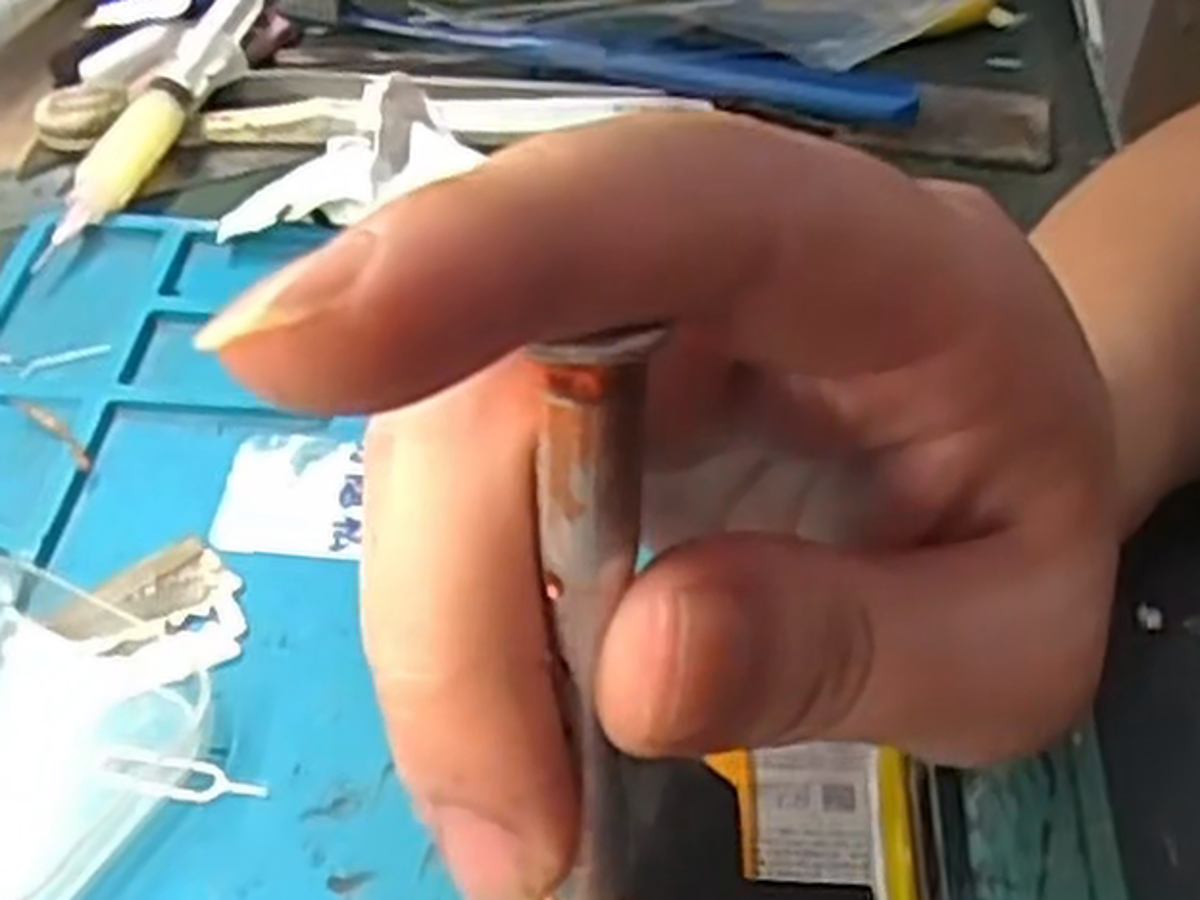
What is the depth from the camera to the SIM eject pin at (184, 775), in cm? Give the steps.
Opposite edges: (102, 766), (266, 790)
True span across the line of sight ≈ 3.0 cm
Apparent span = √((266 − 102)² + (790 − 766)²) = 166 px
Focal length ≈ 1410 px
Distance = focal length × true span ÷ apparent span = 1410 × 3.0 ÷ 166 = 25.5 cm
